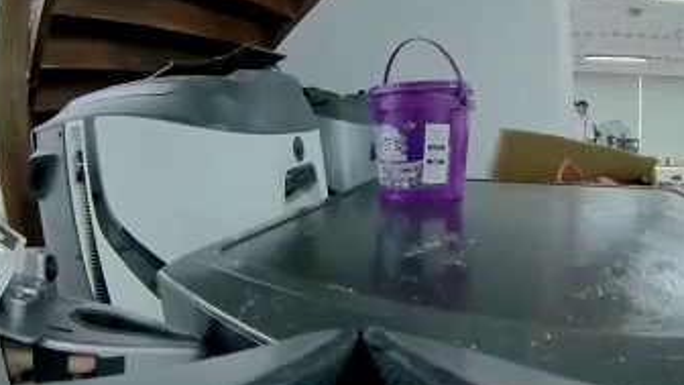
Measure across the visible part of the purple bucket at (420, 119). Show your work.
Actual size ~ 13.2 cm
Opposite edges: (375, 123), (466, 115)
Size in pixels = sqrt((466 - 375)**2 + (123 - 115)**2) = 91 px
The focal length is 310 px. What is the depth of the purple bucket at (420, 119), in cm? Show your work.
Depth = focal length * actual size / size in pixels = 310 * 13.2 / 91 = 45.0 cm
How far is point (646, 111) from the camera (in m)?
4.562
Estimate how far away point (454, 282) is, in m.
0.213
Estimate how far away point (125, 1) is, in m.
0.957
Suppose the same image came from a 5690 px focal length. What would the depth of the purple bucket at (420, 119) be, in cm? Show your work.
Depth = focal length * actual size / size in pixels = 5690 * 13.2 / 91 = 825.4 cm
